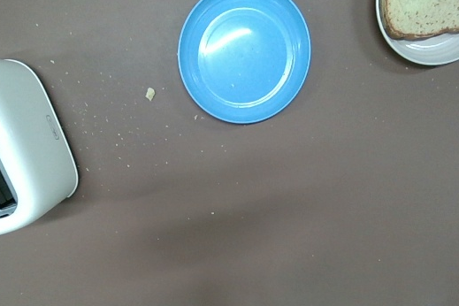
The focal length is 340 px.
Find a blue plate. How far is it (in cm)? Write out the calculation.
Position in the image: (245, 42)
Edges: (179, 52), (309, 52)
Size in the image = 309 - 179 = 130 px
Real size ≈ 19.8 cm
Distance from the camera = focal length · real size / size in the image = 340 · 19.8 / 130 = 51.8 cm
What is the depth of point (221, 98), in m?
0.544
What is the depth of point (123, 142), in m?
0.571
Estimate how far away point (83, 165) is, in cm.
58.2
